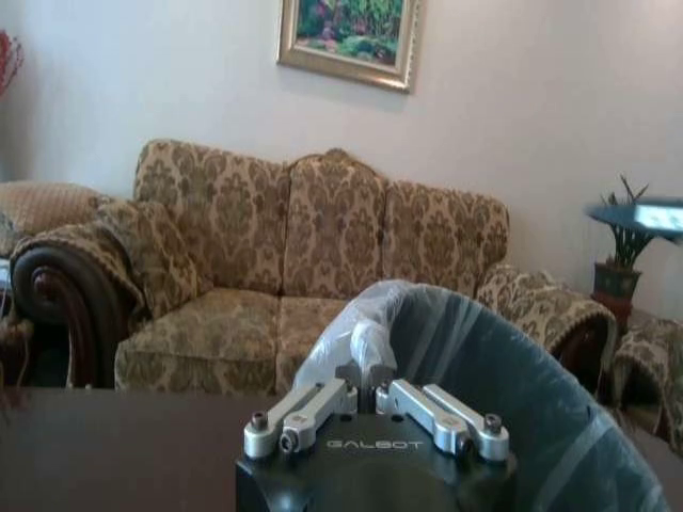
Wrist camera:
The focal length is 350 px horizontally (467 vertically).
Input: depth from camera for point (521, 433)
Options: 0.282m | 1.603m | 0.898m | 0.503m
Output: 0.282m
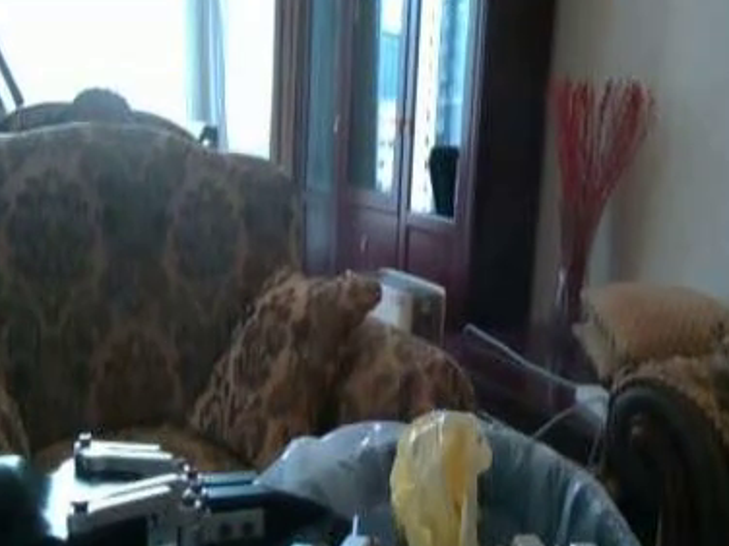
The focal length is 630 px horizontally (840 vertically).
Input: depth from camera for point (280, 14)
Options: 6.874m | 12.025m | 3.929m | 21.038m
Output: 3.929m
